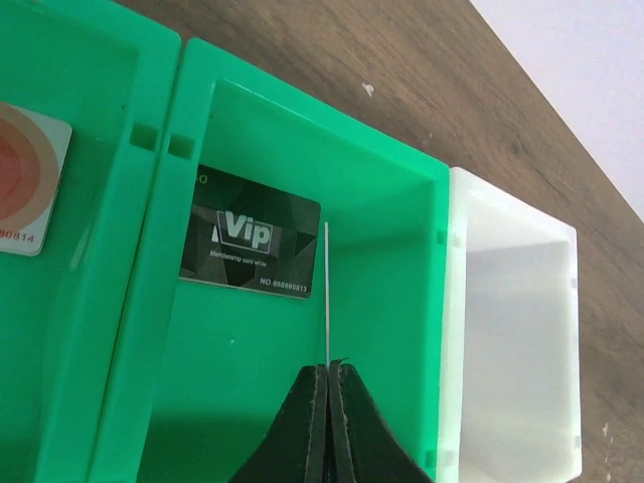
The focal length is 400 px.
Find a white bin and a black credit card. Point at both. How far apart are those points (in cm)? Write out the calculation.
White bin: at (510, 408), depth ≈ 24.5 cm
Black credit card: at (252, 236), depth ≈ 19.6 cm
Gap in the image plane ≈ 18.6 cm
Depth gap = 24.5 − 19.6 = 4.9 cm
Straight-line distance = √(gap in the image plane² + depth gap²) = √(18.6² + 4.9²) = 19.2 cm
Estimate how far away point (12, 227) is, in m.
0.144
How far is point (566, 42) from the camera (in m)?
0.360
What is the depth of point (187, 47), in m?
0.114
